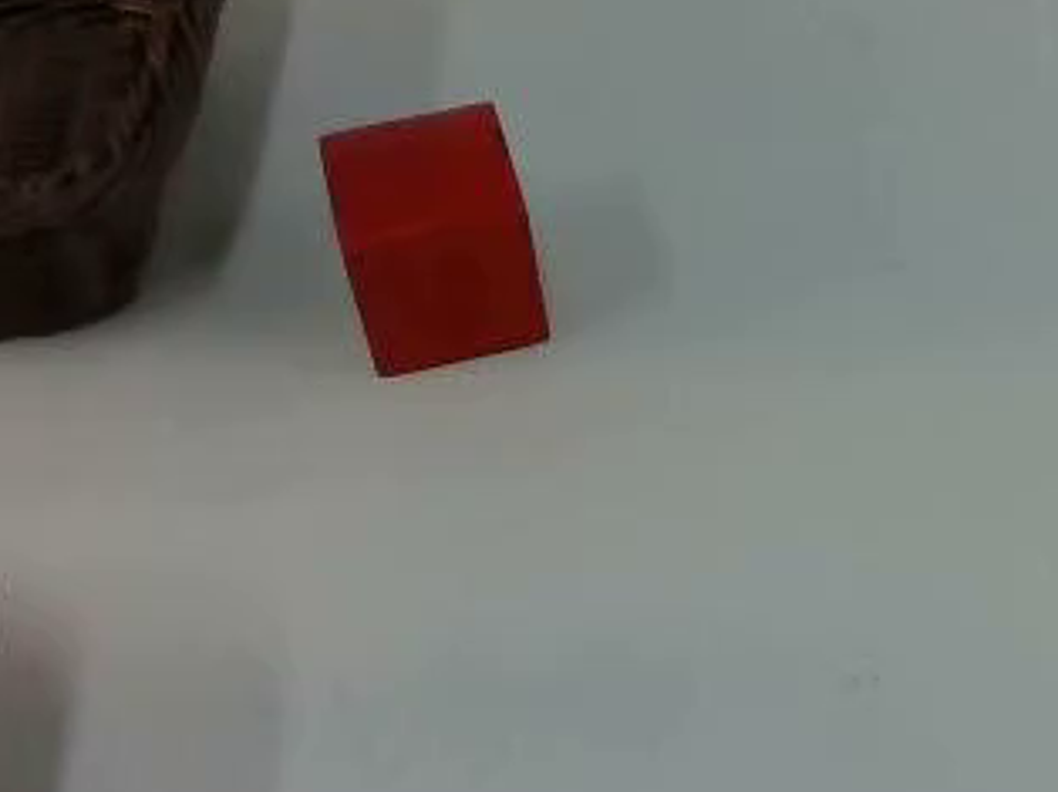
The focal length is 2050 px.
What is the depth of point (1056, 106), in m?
0.633
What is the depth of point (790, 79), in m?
0.649
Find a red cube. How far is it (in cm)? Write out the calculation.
Pixel: (429, 197)
Opposite edges: (409, 120), (461, 357)
Size in the image = √((461 - 409)² + (357 - 120)²) = 243 px
Real size ≈ 6.5 cm
Distance from the camera = focal length · real size / size in the image = 2050 · 6.5 / 243 = 54.8 cm
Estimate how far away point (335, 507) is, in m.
0.538
